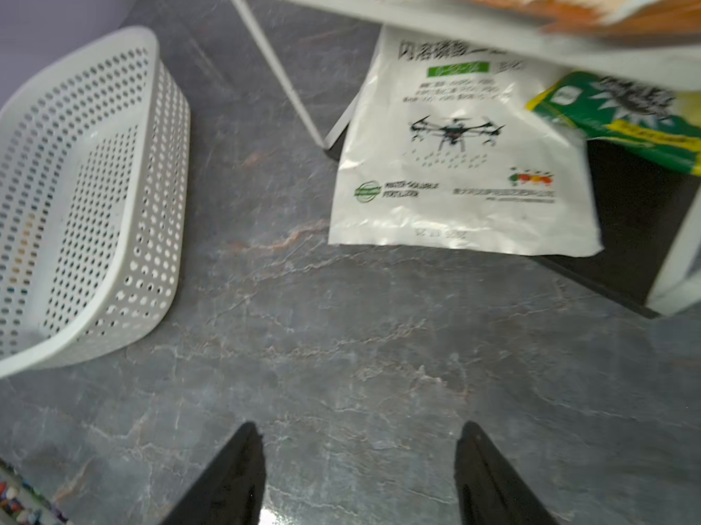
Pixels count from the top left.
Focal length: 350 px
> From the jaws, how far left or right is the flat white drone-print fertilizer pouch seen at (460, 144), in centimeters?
8.4 right
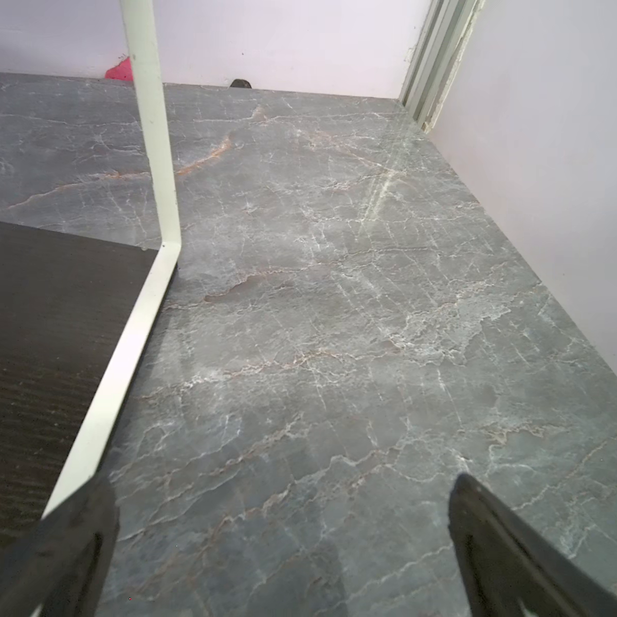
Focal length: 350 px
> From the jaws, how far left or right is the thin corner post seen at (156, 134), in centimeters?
5.9 left
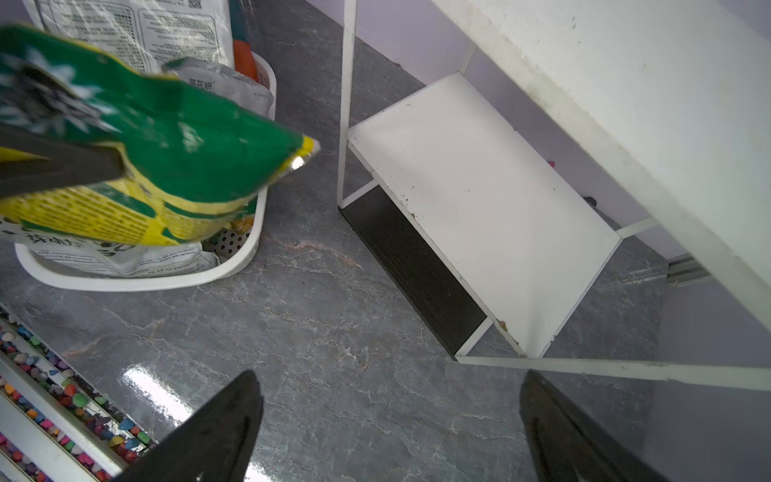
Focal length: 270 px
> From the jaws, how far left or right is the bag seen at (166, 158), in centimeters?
9.1 left
